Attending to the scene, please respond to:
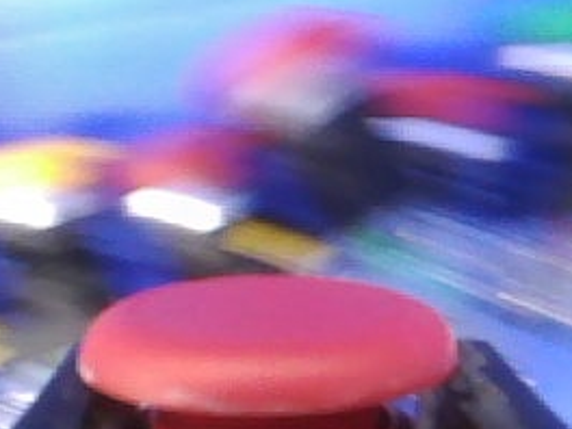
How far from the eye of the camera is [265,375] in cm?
8.4

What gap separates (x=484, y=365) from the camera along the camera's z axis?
0.10 m

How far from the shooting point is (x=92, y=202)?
0.26 m

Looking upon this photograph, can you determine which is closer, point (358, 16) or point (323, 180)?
point (323, 180)

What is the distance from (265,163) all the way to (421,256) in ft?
0.15

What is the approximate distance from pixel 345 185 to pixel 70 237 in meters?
0.07

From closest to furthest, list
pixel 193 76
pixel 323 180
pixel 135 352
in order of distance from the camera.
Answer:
pixel 135 352
pixel 323 180
pixel 193 76

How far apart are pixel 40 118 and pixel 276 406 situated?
0.22 m

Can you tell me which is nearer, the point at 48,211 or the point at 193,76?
the point at 48,211

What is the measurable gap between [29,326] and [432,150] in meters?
0.11

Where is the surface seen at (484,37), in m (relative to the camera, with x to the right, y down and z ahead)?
(0.054, -0.048, 0.289)

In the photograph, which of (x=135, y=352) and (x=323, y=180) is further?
(x=323, y=180)

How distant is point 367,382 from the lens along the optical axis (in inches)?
3.38

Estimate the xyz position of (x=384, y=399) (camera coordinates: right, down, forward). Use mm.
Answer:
(8, 15, 88)

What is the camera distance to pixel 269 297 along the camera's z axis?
0.10m

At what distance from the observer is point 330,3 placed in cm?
29.5

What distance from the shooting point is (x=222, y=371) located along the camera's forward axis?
0.09m

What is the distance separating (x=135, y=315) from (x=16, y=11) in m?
0.21

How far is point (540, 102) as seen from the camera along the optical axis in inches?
10.60

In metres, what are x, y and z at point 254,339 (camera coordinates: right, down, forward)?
(-0.003, 0.010, 0.090)

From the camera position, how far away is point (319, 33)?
28.4 cm

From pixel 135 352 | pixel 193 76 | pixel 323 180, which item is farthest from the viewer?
pixel 193 76
